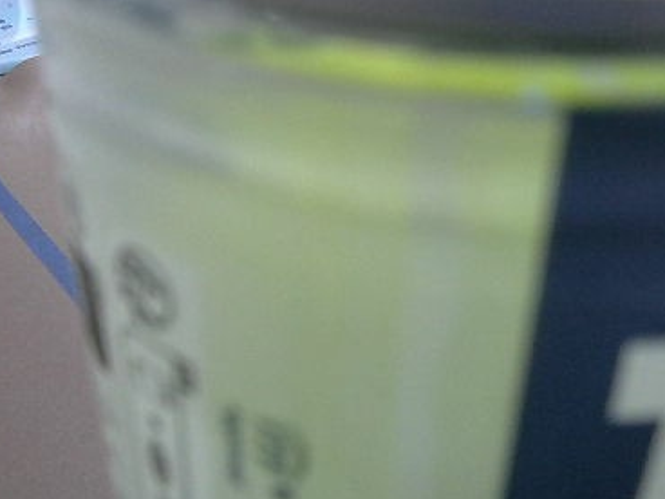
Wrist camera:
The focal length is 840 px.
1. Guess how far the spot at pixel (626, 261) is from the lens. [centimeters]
13.1
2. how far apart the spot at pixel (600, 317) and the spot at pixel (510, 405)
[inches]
0.8
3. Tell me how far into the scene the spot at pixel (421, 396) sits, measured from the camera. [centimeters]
12.8
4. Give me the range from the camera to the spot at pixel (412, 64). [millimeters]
121
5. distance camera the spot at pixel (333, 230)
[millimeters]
123
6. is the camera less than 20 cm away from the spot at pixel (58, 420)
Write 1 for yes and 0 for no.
0
